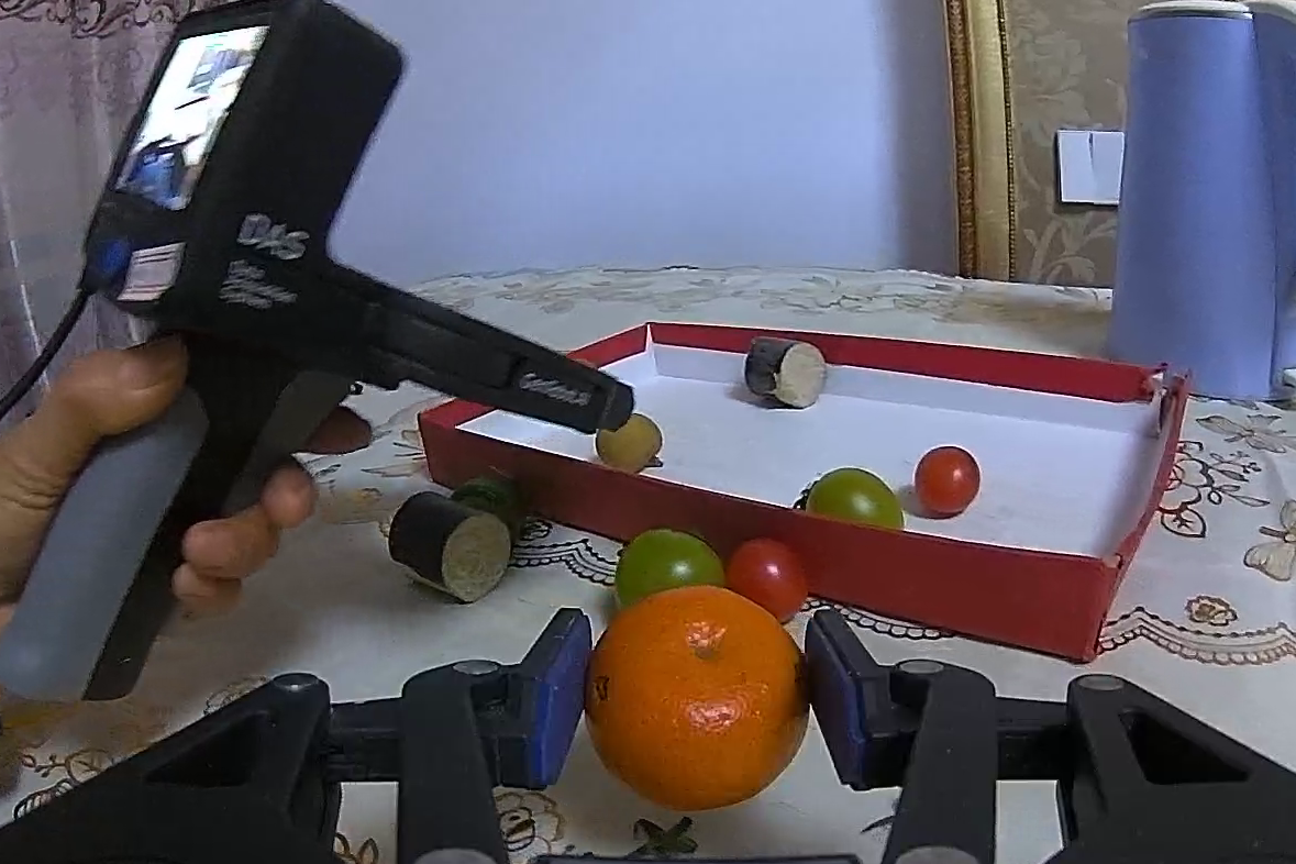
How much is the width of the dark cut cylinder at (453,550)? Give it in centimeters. Just about 3.2 centimeters.
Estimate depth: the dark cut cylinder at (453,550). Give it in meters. The depth is 0.281 meters.
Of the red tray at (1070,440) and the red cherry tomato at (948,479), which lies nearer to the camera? It's the red cherry tomato.
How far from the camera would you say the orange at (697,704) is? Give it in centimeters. It's about 11.9 centimeters away.
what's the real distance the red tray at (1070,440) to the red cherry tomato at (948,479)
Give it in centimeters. Roughly 9.9 centimeters in a straight line.
